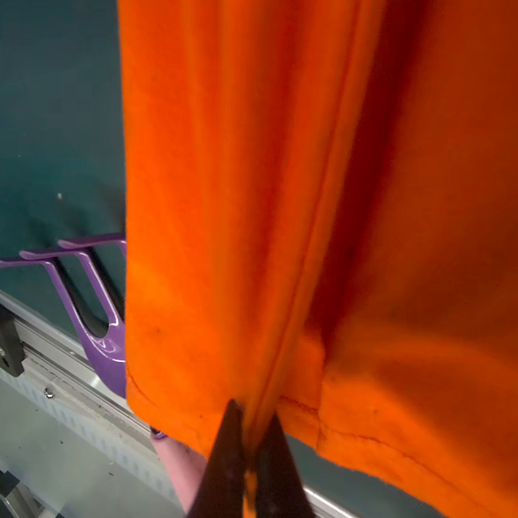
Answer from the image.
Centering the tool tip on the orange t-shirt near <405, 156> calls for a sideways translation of 4 centimeters right.
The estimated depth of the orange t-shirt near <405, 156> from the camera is 7 centimeters.
